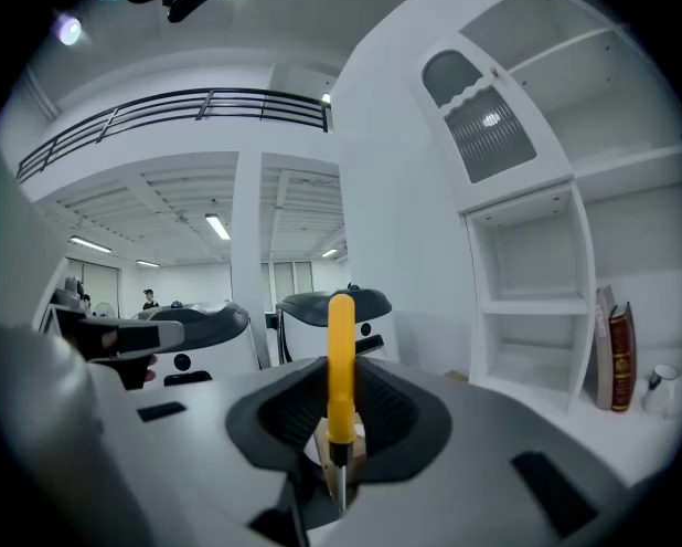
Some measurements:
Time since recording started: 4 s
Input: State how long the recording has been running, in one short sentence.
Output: The recording has been running for 4 seconds.
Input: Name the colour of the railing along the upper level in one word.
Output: Black
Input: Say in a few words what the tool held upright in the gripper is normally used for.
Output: Turning screws
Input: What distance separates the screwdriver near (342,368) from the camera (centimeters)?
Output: The screwdriver near (342,368) sits about 10.2 cm away.
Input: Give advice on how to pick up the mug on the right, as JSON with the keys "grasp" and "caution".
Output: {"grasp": "hold it by the handle or around the body", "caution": "keep it upright and don't knock it against the shelf"}
